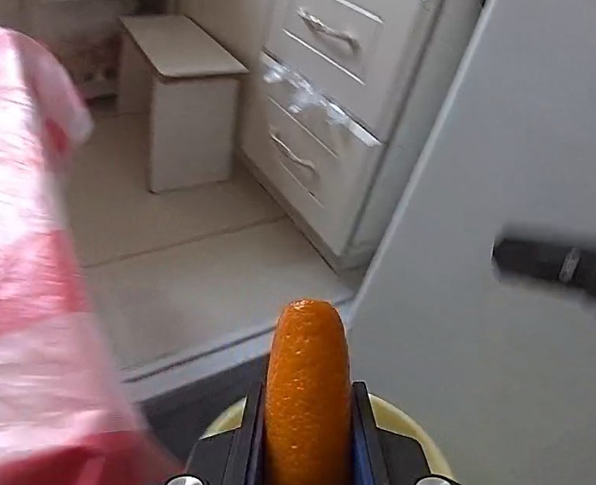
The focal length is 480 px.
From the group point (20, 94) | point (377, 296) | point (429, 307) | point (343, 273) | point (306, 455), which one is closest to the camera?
point (306, 455)

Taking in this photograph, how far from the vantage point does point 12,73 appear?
328mm

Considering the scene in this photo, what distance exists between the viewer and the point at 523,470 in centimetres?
37.8

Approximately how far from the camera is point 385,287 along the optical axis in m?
0.49

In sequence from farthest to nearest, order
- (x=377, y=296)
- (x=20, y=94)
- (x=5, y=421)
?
(x=377, y=296) → (x=20, y=94) → (x=5, y=421)

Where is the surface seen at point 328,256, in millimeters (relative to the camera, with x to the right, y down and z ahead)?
(55, 25, 854)

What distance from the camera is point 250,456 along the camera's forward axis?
0.282 feet

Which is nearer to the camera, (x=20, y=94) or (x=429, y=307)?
(x=20, y=94)

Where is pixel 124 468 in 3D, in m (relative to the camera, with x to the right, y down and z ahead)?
(-0.058, 0.074, 0.137)

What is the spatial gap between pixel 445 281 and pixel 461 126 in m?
0.14

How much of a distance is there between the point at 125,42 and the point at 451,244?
2.899 ft

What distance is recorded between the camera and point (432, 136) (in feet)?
1.30

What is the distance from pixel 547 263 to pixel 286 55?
70.6cm

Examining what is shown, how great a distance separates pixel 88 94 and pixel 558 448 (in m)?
1.20

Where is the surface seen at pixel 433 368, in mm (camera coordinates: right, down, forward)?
(137, 125, 455)

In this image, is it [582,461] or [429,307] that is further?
[429,307]

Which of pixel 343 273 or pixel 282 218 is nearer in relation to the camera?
pixel 343 273

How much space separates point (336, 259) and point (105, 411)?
68.6 cm

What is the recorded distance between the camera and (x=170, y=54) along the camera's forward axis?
839mm

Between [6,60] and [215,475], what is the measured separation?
0.42 metres

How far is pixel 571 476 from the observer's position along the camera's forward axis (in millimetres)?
332

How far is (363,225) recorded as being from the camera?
2.468 ft

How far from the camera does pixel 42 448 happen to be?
0.419ft
